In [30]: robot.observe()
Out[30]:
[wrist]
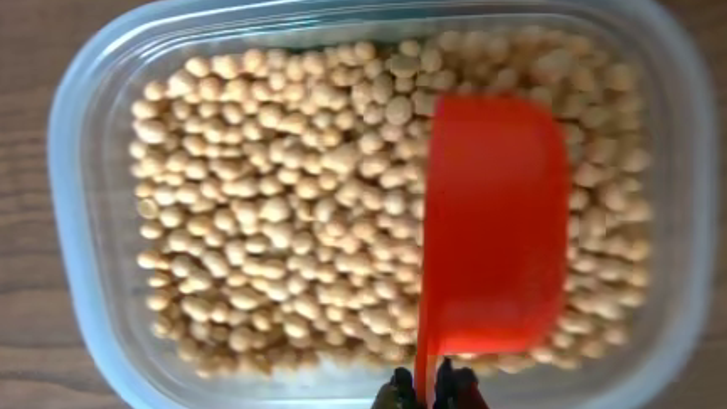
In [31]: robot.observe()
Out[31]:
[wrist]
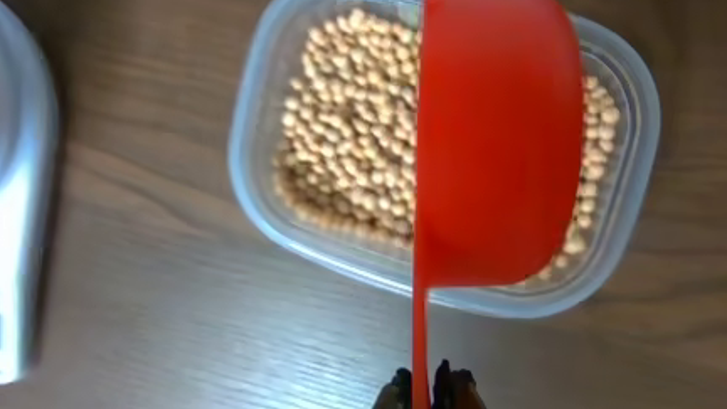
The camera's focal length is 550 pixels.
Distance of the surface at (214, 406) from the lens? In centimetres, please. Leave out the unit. 32.1
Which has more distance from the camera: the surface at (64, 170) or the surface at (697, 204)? surface at (64, 170)
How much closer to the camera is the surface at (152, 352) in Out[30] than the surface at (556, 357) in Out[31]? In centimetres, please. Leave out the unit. 12.0
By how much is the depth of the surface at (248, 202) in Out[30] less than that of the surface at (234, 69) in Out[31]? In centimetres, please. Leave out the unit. 14.4
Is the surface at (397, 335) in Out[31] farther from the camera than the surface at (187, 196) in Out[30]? yes
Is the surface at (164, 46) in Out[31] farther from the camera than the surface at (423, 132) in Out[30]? yes
